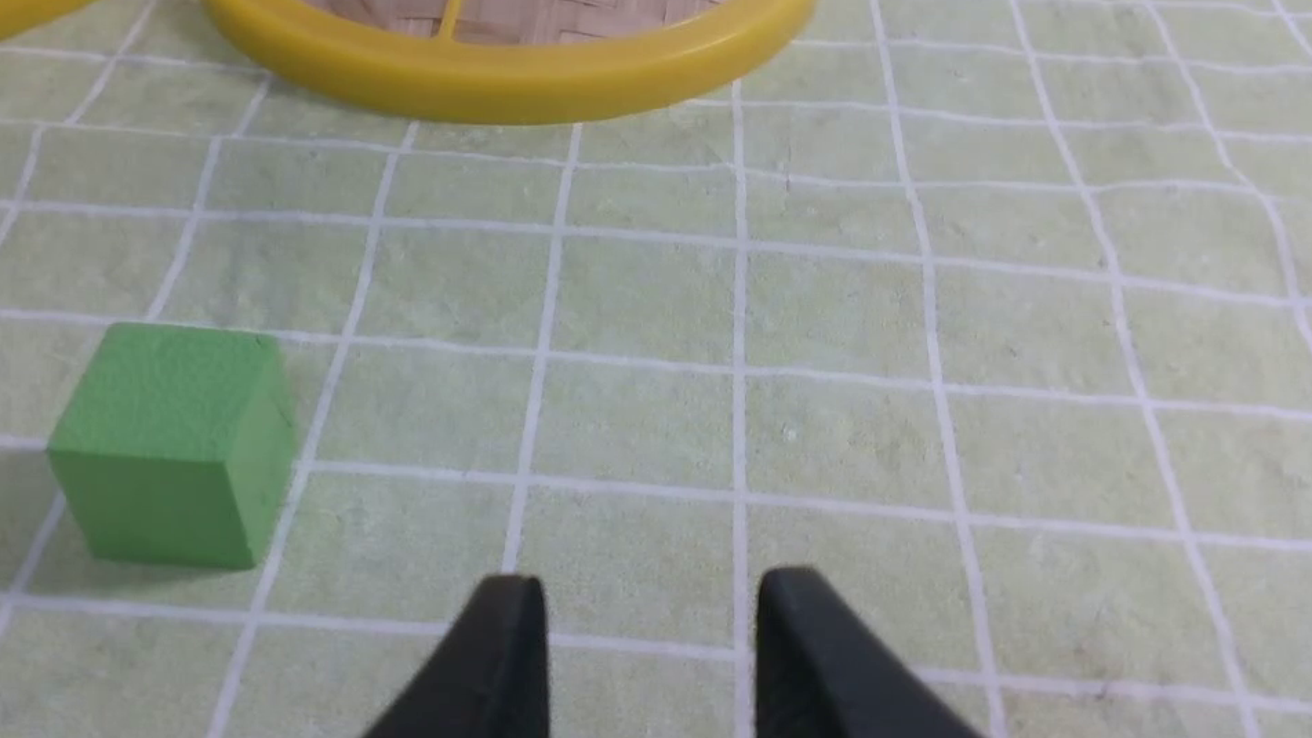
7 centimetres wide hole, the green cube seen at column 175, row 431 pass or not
yes

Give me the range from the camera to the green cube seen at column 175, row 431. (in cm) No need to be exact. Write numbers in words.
twenty-four centimetres

